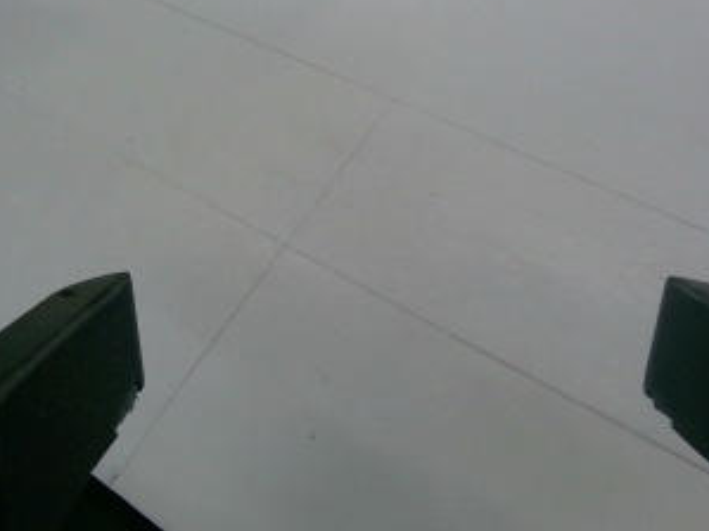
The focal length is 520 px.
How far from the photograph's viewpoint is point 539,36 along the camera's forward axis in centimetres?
26.6

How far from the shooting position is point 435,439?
0.591ft

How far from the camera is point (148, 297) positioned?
0.20m

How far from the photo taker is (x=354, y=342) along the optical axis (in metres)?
0.20

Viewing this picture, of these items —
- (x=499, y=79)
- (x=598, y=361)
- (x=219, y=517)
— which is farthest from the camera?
(x=499, y=79)

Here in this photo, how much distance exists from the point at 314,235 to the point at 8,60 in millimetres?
198

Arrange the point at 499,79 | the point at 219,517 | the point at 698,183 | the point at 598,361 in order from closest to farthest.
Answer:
the point at 219,517 < the point at 598,361 < the point at 698,183 < the point at 499,79

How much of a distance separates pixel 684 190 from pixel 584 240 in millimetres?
52

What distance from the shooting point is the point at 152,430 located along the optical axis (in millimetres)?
183

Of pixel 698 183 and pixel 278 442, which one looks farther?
pixel 698 183

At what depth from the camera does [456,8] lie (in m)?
0.28

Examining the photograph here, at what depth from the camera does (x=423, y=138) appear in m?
0.24

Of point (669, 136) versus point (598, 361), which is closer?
point (598, 361)

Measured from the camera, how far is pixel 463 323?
199 millimetres

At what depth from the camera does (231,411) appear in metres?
0.18

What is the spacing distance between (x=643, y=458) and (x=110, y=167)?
24.5 cm

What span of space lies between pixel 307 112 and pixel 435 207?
7.9 centimetres

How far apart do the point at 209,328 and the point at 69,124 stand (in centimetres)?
13.3

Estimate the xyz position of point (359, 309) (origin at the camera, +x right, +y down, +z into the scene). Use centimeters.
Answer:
(0.2, 1.7, 20.2)

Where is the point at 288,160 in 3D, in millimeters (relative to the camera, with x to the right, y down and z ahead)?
(-30, -48, 234)

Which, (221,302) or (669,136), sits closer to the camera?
(221,302)

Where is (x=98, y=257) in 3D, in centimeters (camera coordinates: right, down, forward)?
(-10.8, -0.4, 21.4)

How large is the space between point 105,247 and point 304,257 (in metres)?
0.09
